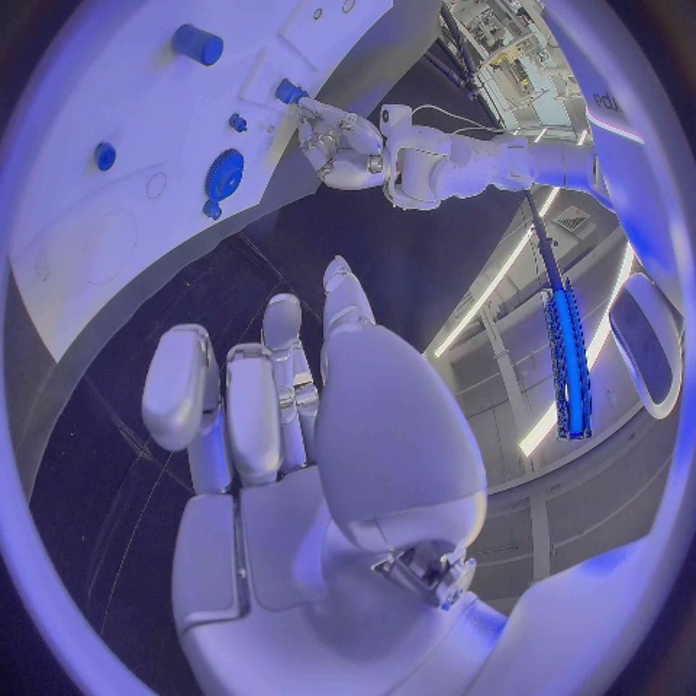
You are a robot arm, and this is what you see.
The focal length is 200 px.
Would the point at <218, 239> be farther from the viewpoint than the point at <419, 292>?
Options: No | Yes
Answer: No
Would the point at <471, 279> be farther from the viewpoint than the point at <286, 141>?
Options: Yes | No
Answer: Yes
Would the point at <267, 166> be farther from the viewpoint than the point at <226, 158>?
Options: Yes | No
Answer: Yes
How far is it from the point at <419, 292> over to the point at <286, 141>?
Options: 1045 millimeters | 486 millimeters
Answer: 1045 millimeters
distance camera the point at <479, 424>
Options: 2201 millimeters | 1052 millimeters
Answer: 2201 millimeters
